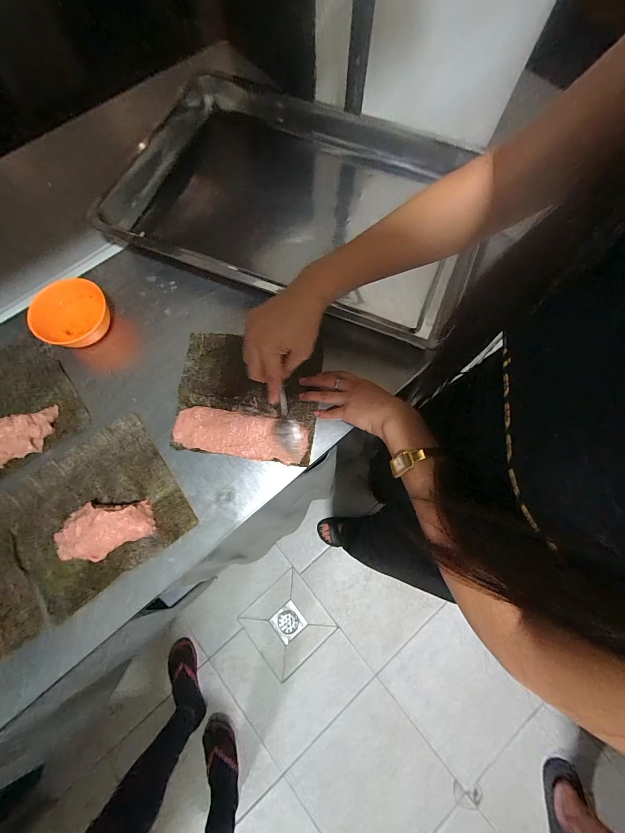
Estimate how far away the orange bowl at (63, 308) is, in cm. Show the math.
Endpoints: (26, 314), (111, 314)
True span: about 12.5 cm
Span in the image = 111 - 26 = 85 px
Focal length: about 320 px
Distance = focal length * true span / span in the image = 320 * 12.5 / 85 = 47.1 cm
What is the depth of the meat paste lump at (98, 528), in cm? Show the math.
Endpoints: (56, 552), (150, 504)
True span: about 13.3 cm
Span in the image = sqrt((150 - 56)^2 + (552 - 504)^2) = 106 px
Distance = focal length * true span / span in the image = 320 * 13.3 / 106 = 40.2 cm
